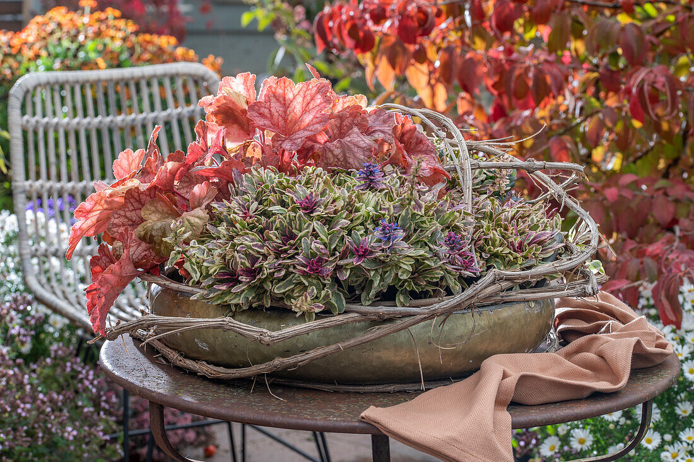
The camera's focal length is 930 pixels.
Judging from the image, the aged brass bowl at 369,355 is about 401 mm long.
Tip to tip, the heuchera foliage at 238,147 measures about 406 mm.
